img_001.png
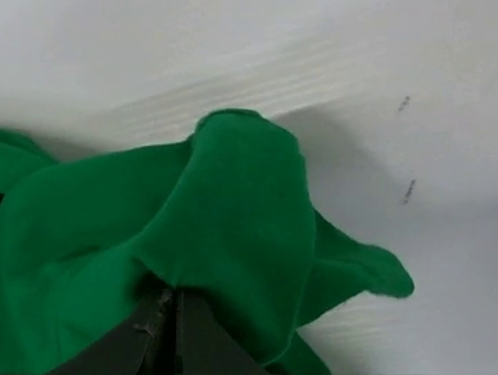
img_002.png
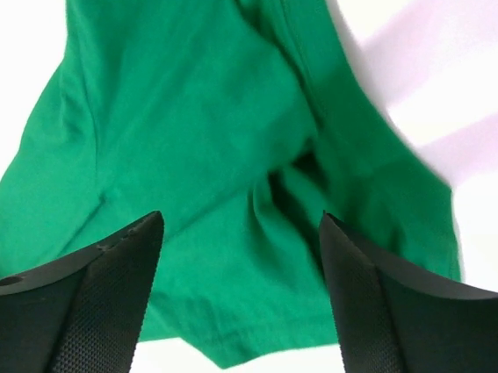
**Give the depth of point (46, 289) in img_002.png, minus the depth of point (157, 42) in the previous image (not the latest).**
-20.9 cm.

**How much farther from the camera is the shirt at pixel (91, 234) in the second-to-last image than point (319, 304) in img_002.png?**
3.6 cm.

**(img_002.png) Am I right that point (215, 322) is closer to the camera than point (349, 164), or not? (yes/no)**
No.

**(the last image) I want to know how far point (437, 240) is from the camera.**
15.0 cm.

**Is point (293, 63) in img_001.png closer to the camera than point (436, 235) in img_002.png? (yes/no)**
No.

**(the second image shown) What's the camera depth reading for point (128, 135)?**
22.5 cm.

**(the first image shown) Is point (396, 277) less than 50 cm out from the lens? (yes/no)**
Yes.

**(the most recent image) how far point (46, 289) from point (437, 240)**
14.7 cm.

